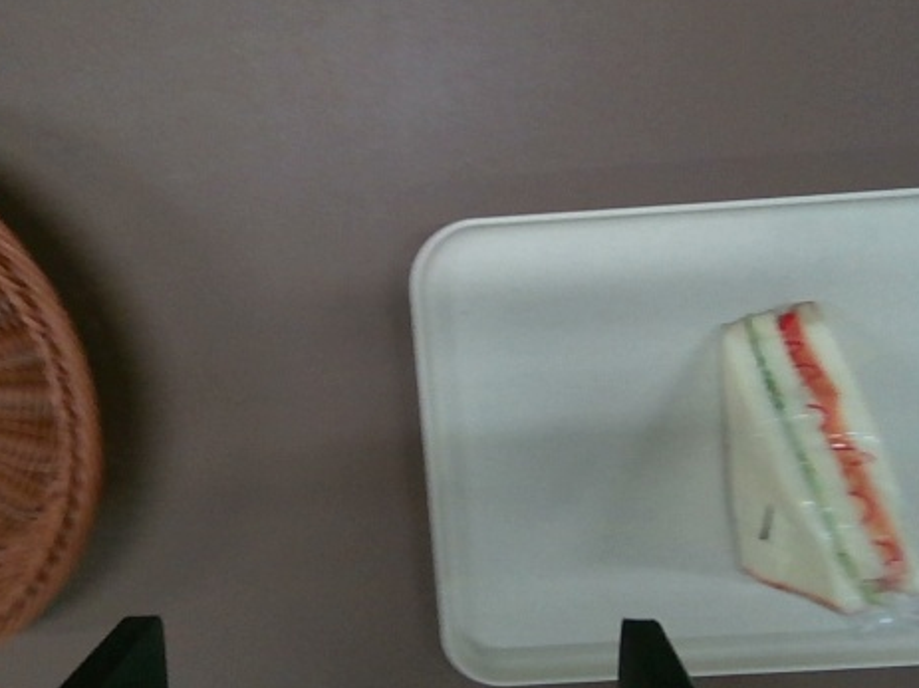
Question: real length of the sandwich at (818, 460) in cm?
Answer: Approximately 14.6 centimetres

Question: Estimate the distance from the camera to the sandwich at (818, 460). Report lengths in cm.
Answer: Approximately 34.2 centimetres

